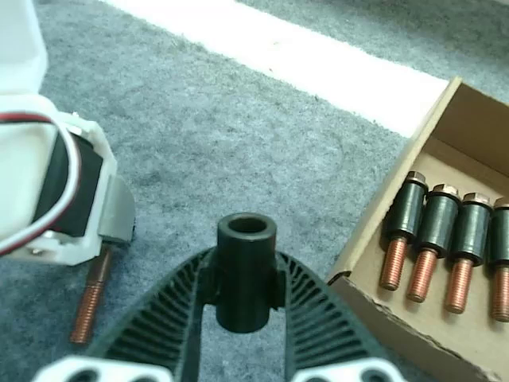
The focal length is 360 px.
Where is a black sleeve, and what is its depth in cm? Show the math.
Position in the image: (246, 271)
Edges: (240, 333), (249, 213)
Apparent size = √((249 − 240)² + (333 − 213)²) = 120 px
True size ≈ 3.8 cm
Depth = focal length × true size ÷ apparent size = 360 × 3.8 ÷ 120 = 11.4 cm
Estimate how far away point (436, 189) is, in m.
0.221
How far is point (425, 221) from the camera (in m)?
0.212
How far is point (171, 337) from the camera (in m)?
0.087
